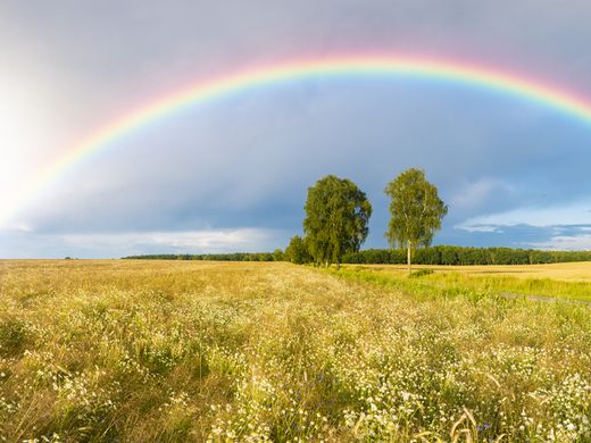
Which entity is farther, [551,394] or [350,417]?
[551,394]

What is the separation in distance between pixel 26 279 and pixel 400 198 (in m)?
36.7

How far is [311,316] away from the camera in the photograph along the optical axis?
12.8m

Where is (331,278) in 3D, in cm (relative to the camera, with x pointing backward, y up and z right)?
(-3577, -514, 336)

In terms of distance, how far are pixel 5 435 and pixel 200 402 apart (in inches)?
86.9

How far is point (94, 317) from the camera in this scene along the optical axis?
1208 cm

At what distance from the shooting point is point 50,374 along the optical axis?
612cm

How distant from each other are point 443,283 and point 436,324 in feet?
71.1

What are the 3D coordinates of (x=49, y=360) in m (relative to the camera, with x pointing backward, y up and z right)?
(-7.29, -2.29, -3.95)

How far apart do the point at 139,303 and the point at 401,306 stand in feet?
31.6

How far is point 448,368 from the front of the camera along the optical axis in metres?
6.75

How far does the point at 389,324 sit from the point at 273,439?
6834 mm

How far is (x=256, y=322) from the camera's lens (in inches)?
441

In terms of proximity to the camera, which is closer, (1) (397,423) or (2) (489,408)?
(1) (397,423)

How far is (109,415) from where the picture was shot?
559 cm

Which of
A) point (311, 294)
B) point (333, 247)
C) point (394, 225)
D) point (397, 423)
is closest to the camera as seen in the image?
point (397, 423)

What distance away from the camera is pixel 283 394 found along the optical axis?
521cm

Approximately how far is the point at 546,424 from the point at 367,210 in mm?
59465

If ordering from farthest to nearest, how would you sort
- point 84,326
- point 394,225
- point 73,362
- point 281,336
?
point 394,225 → point 84,326 → point 281,336 → point 73,362

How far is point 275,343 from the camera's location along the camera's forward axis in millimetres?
8542

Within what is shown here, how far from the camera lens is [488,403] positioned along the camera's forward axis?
5217mm

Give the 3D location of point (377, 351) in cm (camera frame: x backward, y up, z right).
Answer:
(-737, -243, 156)

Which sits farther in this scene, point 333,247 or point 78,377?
point 333,247
